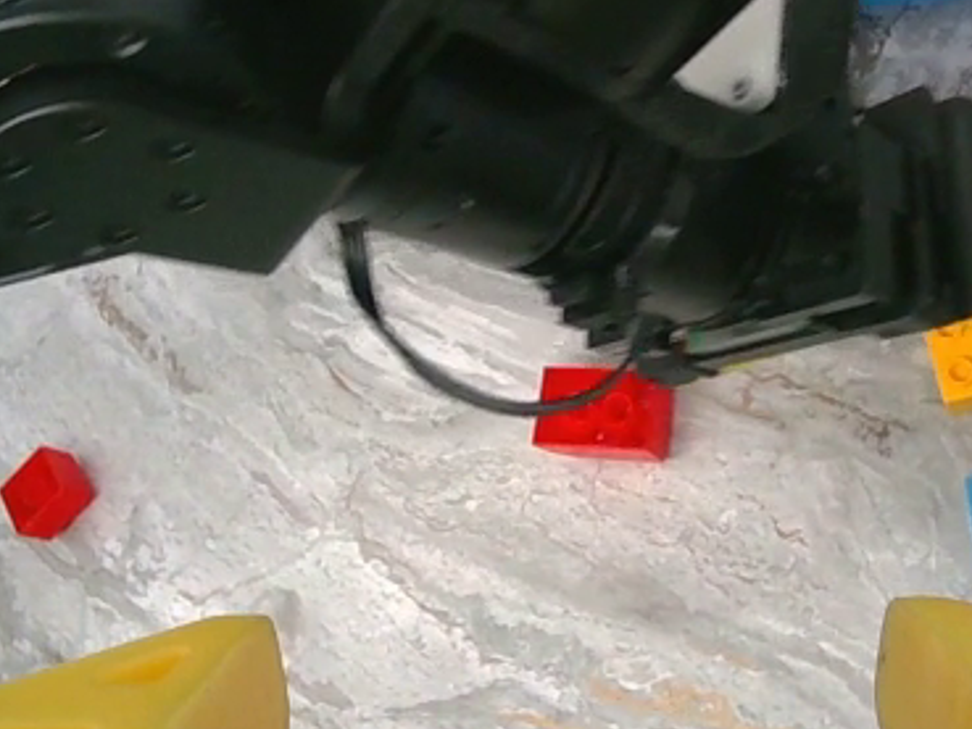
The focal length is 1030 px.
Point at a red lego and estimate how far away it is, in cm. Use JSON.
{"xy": [51, 488], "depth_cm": 49.1}
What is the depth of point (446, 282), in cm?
46.9
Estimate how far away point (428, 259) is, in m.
0.479
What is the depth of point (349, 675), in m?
0.411
